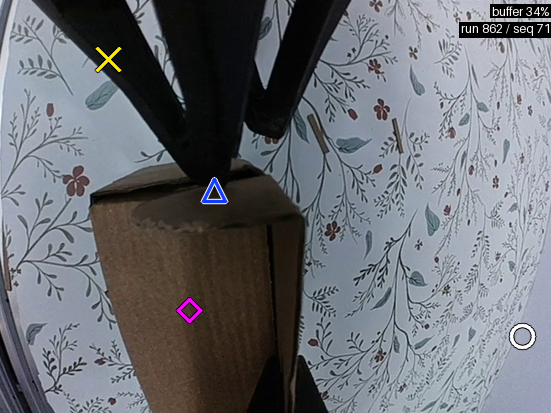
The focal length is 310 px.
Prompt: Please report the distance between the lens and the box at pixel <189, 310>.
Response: ~9 cm

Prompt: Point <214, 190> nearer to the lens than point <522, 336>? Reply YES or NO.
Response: YES

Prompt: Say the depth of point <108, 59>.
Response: ~6 cm

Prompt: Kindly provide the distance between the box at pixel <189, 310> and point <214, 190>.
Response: ~4 cm

